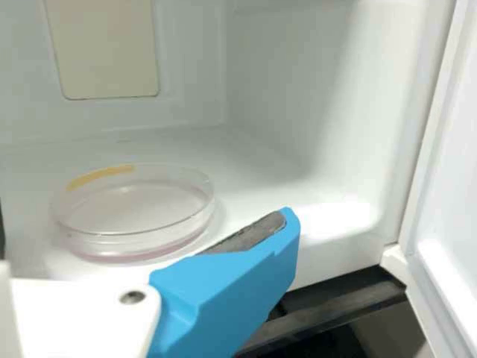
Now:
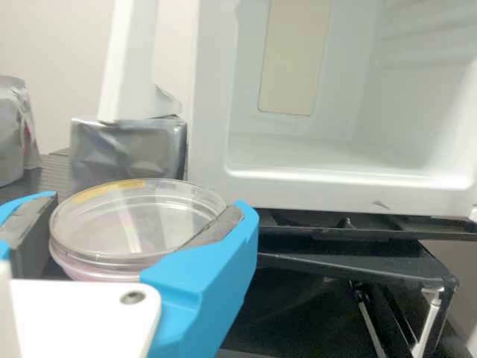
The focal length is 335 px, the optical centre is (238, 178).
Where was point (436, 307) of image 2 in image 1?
out of view
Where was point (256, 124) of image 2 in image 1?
[70, 121]
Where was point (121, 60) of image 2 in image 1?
out of view
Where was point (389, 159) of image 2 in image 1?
[267, 164]
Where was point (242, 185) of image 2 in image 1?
out of view
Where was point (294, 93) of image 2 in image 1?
[122, 64]
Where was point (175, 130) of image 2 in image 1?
out of view
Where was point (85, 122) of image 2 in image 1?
out of view
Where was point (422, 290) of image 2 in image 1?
out of view
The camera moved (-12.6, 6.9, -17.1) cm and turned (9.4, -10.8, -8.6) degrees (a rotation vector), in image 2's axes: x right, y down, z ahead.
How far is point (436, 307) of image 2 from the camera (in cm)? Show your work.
Same point in image 1: out of view, so can't triangulate
Depth by eye ≈ 30.6 cm
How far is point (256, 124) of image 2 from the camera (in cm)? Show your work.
Same point in image 1: (70, 121)
Lens distortion: small
Corrected for the turn = (70, 121) rotated by (-9.4, 10.8, 8.6) degrees = (150, 161)
Parallax in x = 150 − 256 = -106 px
Pixels from centre = 150 − 238 = -88 px
Depth = (focal length × move right − pixels from centre × move ahead) ÷ parallax = (335 × (-12.6) − (-88) × (-17.1)) ÷ (-106) = (-4221 − 1504.8) ÷ (-106) = -5725.8 ÷ (-106) = 54.0 cm
